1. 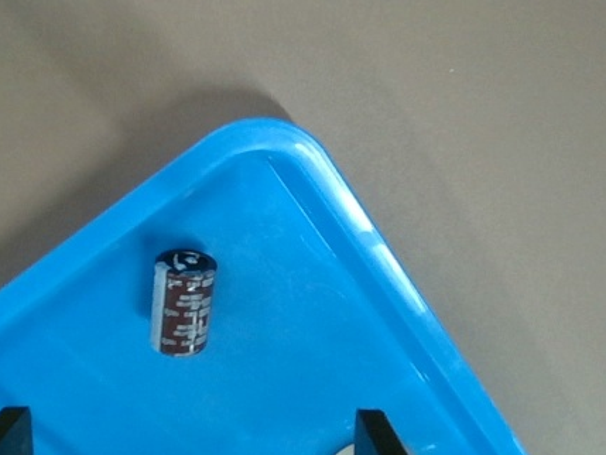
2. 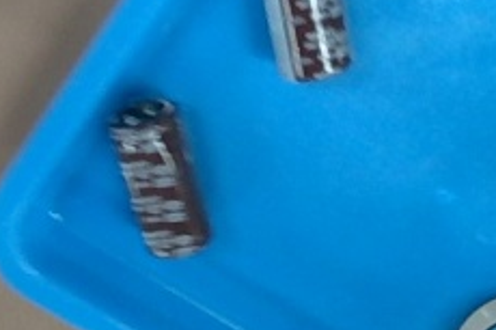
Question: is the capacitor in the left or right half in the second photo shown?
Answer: left

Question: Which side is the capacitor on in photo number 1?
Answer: left

